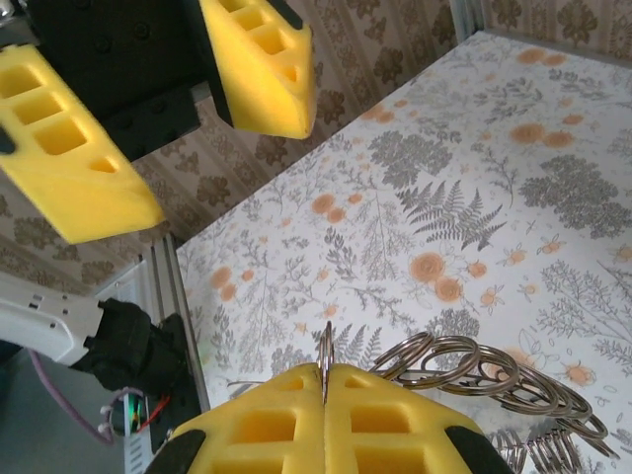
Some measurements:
Prompt: Looking at this photo, what's the depth of the spot at (382, 447)?
Response: Around 58 mm

Prompt: For the spot at (597, 297) and the spot at (275, 88), whose distance to the camera is larger?
Response: The spot at (597, 297)

Prompt: The spot at (275, 88) to the spot at (67, 263), how far?
Response: Around 758 mm

Prompt: Is the camera closer to the spot at (397, 102) than to the spot at (613, 191)?
Response: No

Prompt: How far from the camera would you say the spot at (324, 261) is?
Response: Around 545 mm

